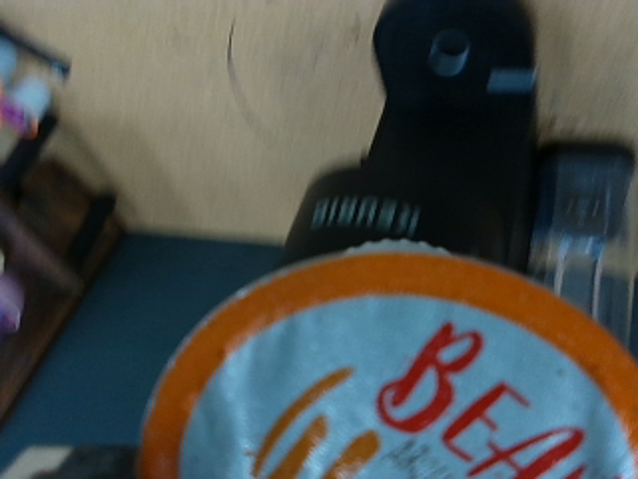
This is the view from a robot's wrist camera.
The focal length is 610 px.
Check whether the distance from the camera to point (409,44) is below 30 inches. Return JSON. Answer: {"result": true}
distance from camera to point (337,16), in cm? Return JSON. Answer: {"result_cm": 49.4}
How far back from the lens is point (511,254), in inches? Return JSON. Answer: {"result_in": 15.5}
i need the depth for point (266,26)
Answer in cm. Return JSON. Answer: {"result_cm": 52.5}
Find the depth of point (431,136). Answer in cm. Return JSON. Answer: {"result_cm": 47.9}
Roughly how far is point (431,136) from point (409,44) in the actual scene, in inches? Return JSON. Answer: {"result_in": 2.8}
